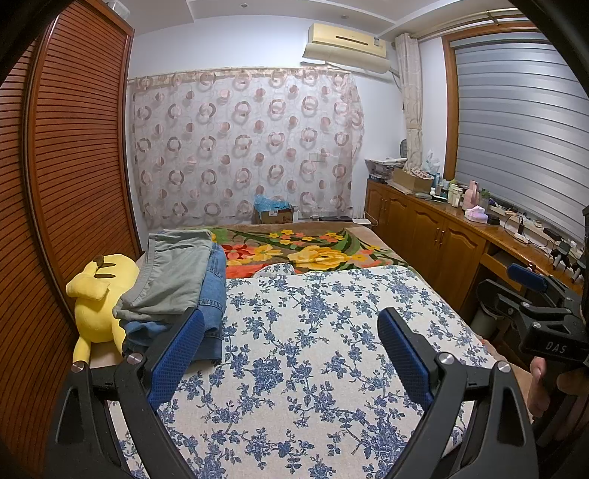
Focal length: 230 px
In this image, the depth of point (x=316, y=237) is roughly 1396 mm.
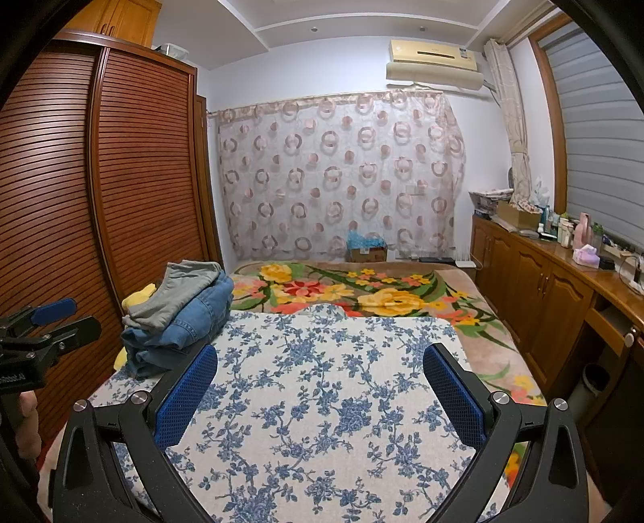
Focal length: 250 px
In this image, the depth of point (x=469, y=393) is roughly 69 mm.
